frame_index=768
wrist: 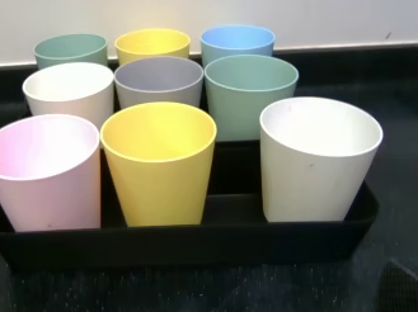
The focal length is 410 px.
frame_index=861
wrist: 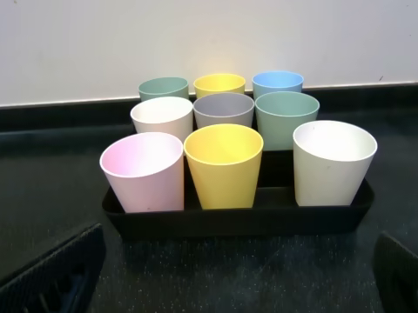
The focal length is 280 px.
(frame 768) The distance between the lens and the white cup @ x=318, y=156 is 24 cm.
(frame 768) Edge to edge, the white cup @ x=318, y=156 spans 7 cm.
